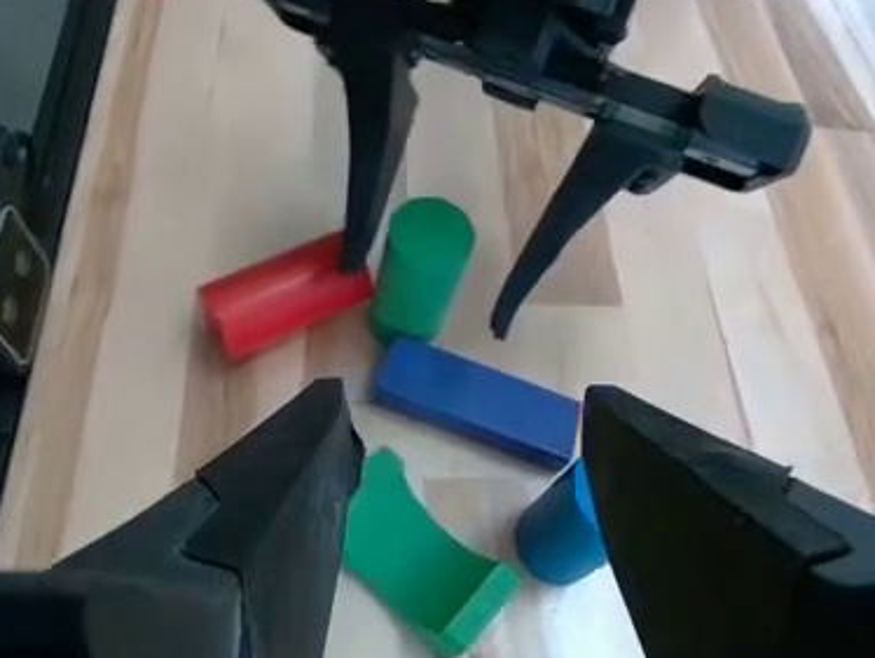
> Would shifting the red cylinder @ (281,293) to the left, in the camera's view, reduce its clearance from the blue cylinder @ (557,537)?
no
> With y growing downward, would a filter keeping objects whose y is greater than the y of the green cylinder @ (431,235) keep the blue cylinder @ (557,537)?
yes
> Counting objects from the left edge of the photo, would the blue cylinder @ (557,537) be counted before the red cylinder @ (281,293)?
no
